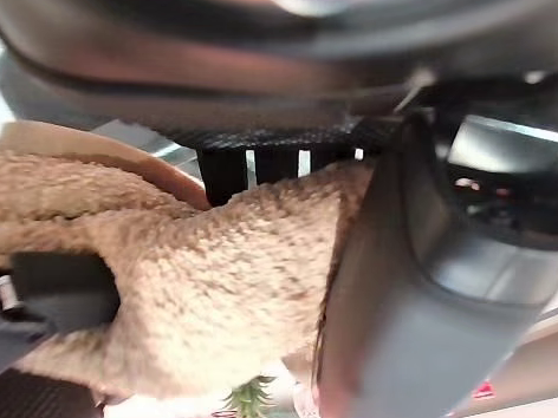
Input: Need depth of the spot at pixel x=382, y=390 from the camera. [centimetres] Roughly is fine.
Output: 9
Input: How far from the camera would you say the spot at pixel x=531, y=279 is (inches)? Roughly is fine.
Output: 2
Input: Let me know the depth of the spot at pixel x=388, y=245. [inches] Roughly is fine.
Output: 3
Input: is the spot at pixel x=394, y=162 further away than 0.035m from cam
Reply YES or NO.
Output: YES
